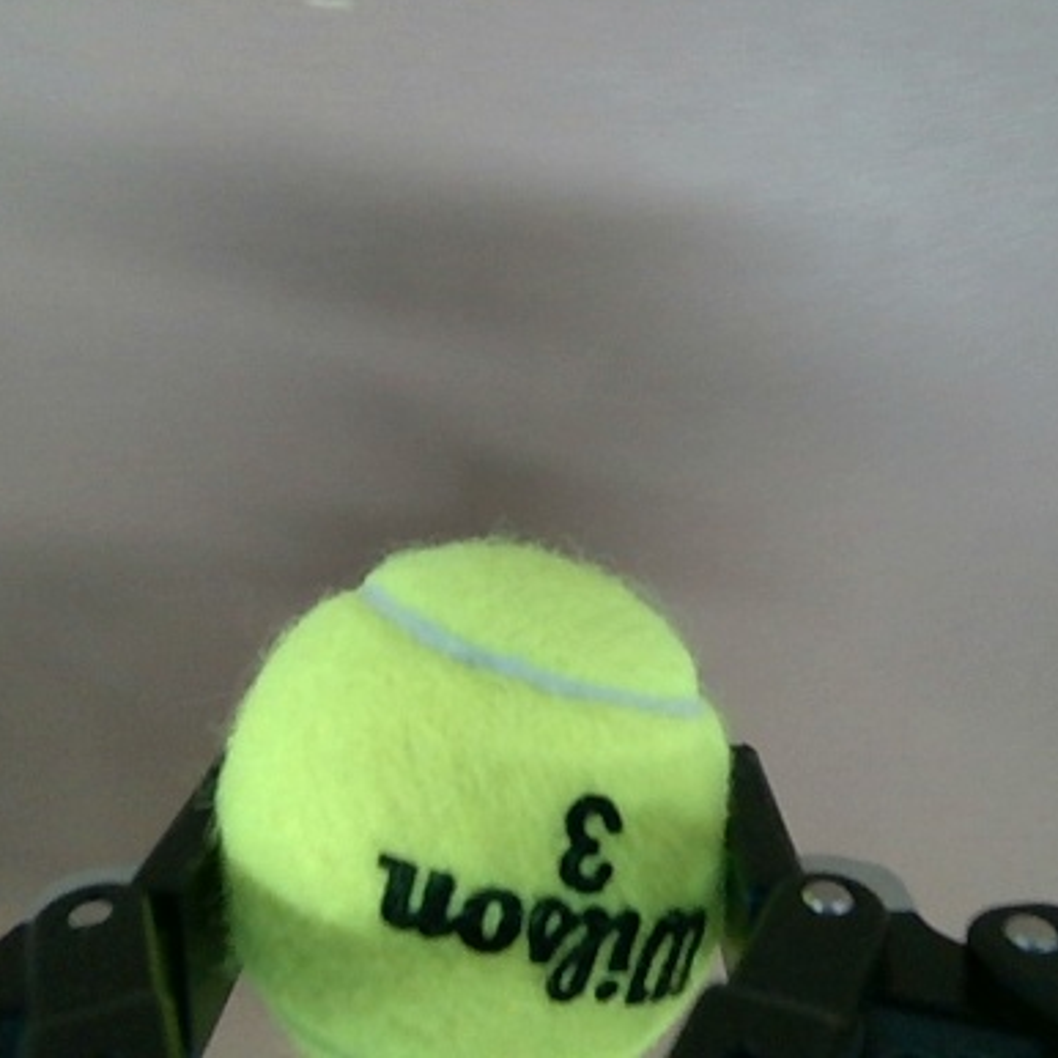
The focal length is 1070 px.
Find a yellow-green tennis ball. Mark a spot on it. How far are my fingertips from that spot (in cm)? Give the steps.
Where the fingertips would meet: at (487, 790), depth ≈ 16.4 cm
Yellow-green tennis ball: at (475, 785), depth ≈ 11.7 cm
Forward = object depth - fingertip depth = 11.7 - 16.4 = -4.7 cm
Right of the fingertips ≈ 0.2 cm
Down from the fingertips ≈ -1.8 cm
Distance = √(forward² + right² + down²) = √((-4.7)² + 0.2² + (-1.8)²) = 5.0 cm
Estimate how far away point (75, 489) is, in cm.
32.8
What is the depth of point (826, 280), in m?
0.29
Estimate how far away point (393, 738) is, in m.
0.12
